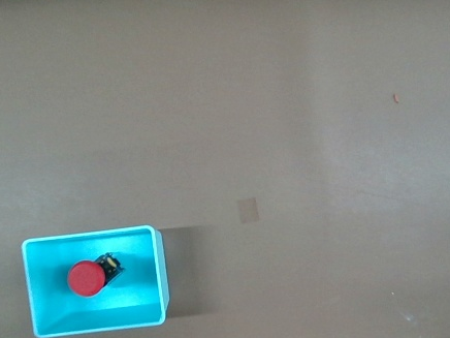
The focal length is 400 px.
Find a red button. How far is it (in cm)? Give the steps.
Pixel: (87, 279)
Edges: (68, 278), (104, 278)
Size in the image = 104 − 68 = 36 px
Real size ≈ 3.7 cm
Distance = focal length × real size ÷ size in the image = 400 × 3.7 ÷ 36 = 41.1 cm
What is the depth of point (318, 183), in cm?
49.7
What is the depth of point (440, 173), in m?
0.499
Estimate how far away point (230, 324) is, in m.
0.503
